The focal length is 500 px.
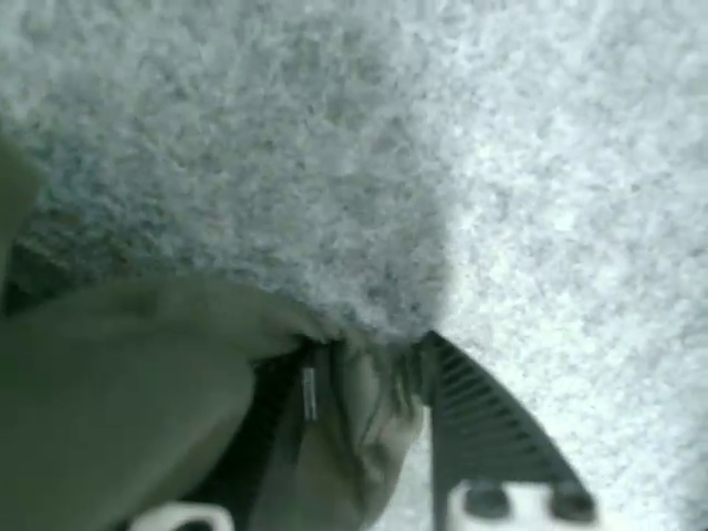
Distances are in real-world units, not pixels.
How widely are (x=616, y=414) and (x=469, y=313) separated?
0.190 ft

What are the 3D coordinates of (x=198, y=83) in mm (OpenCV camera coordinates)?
(-27, -33, 89)

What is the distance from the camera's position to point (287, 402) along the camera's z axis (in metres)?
0.103

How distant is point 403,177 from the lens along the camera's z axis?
0.100m

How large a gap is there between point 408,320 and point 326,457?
4.0 cm

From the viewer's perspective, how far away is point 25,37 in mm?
84

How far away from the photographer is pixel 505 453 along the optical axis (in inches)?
3.51

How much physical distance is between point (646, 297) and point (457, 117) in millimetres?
65

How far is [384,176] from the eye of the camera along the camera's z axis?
100 mm

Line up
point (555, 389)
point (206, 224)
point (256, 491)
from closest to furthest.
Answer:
1. point (256, 491)
2. point (206, 224)
3. point (555, 389)

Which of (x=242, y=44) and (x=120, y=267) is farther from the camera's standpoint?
(x=120, y=267)

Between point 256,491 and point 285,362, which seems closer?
point 256,491

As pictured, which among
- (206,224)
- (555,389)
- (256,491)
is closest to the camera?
(256,491)

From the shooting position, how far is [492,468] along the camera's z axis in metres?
0.086

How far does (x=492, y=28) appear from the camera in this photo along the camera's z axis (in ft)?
0.285

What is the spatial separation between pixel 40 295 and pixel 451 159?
93 mm

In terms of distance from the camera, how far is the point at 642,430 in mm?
143

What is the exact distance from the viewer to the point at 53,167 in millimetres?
96

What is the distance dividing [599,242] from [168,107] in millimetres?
92

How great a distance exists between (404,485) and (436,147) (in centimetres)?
10.4

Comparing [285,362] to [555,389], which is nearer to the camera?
[285,362]

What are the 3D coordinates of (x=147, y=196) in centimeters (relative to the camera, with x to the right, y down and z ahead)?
(-4.1, -1.4, 10.0)

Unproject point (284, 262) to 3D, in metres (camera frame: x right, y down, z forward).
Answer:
(-0.015, -0.001, 0.109)
